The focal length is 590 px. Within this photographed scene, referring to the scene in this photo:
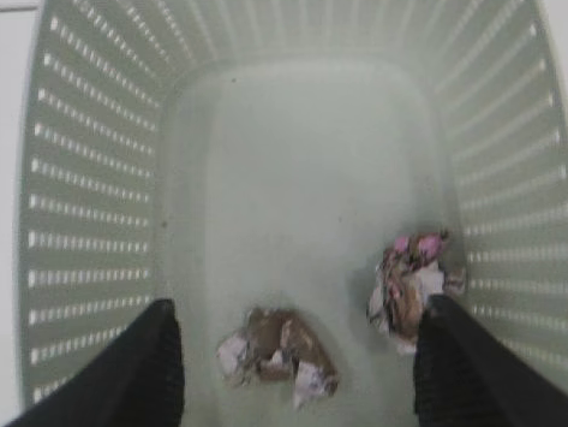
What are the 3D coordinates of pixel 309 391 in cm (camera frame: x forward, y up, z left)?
(22.9, -6.8, -1.0)

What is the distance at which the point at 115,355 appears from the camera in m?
0.095

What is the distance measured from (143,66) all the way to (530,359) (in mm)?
181

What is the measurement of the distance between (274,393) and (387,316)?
0.214 feet

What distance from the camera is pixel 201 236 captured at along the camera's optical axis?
0.261m

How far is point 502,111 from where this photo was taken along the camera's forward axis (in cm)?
20.1

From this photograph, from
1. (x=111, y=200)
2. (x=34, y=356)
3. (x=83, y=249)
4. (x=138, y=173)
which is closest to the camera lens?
(x=34, y=356)

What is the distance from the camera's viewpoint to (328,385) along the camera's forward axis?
229 millimetres

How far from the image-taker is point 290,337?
22.9 cm

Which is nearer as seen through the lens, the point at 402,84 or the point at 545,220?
the point at 545,220

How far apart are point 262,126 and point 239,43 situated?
1.47 inches

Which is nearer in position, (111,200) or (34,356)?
(34,356)

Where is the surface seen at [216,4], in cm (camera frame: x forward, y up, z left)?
(22.6, 8.1, 2.6)

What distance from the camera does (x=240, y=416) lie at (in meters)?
0.250

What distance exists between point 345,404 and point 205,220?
9.7 cm

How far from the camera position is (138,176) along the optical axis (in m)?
0.249

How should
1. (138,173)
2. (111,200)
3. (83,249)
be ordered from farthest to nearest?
(138,173), (111,200), (83,249)

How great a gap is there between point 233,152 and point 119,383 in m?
0.184

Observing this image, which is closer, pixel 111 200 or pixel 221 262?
pixel 111 200

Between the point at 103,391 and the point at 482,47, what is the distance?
0.176 meters

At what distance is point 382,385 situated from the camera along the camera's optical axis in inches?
9.70

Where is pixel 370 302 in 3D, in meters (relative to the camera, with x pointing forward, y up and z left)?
(0.237, -0.036, -0.035)

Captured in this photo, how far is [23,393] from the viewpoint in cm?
16.8
